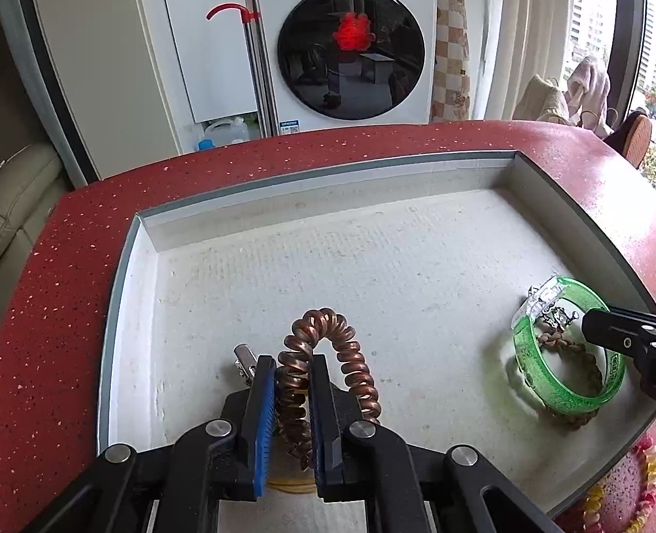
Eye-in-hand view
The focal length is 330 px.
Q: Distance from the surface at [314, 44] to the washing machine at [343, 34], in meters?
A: ~0.099 meters.
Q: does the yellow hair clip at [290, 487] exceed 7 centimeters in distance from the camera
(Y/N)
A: Y.
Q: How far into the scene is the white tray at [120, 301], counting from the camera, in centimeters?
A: ~14.0 centimeters.
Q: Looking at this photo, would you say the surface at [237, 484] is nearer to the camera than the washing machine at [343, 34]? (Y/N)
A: Y.
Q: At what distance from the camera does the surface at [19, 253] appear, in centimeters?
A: ~48.8 centimeters.
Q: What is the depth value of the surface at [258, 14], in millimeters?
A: ~637 millimeters.
